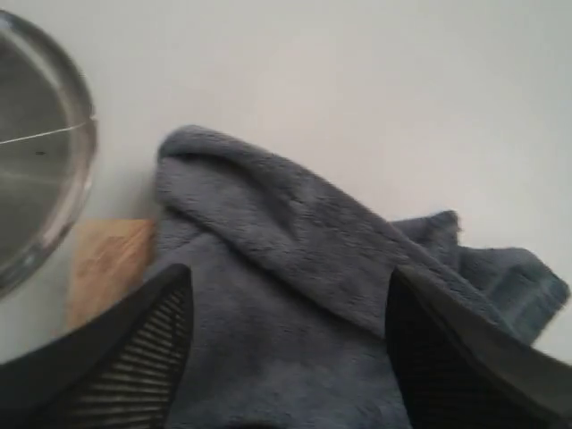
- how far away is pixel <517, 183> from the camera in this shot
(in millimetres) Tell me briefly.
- Maybe 331mm.
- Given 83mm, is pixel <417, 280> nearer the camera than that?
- Nope.
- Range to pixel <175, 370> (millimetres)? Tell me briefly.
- The camera is 106mm from pixel <175, 370>.
